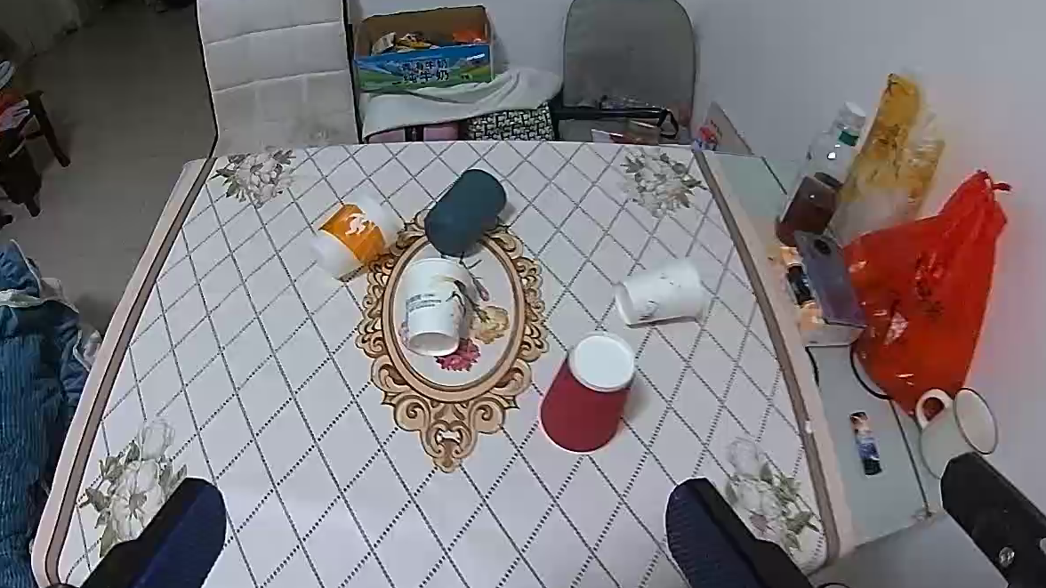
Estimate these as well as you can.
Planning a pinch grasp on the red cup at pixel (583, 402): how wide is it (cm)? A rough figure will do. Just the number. 7
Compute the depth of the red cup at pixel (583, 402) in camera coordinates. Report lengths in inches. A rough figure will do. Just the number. 19
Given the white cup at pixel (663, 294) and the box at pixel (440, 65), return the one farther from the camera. box
